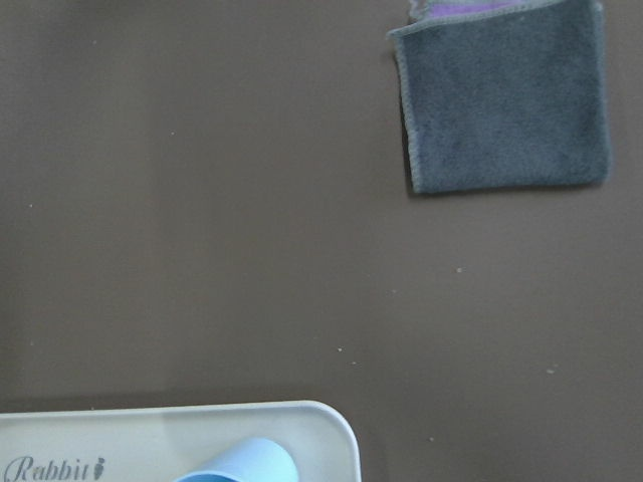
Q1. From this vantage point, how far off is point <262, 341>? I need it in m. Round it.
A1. Approximately 0.33 meters.

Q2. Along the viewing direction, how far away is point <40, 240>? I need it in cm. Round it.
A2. It's roughly 37 centimeters from the lens.

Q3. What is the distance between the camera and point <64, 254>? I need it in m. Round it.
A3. 0.36 meters or so.

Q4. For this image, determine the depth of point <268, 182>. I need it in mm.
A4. It's about 337 millimeters away.

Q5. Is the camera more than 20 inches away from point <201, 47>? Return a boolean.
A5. false

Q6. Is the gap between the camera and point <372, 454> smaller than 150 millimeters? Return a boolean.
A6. false

